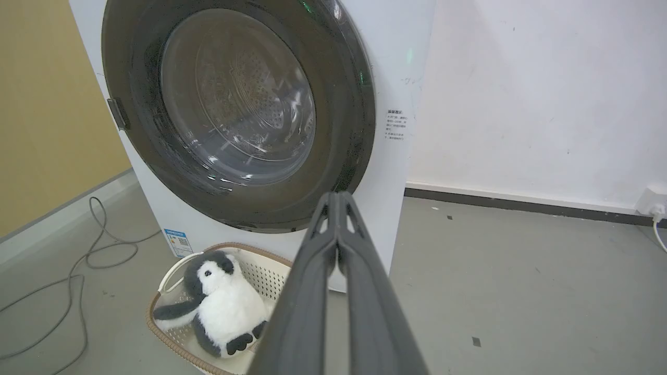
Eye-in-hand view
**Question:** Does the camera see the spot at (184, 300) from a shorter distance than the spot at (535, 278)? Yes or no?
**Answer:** yes

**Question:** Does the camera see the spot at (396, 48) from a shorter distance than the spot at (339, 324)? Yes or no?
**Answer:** yes

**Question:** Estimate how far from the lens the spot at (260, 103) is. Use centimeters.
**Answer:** roughly 47.8 centimeters

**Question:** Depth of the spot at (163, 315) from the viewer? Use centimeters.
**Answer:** roughly 47.8 centimeters

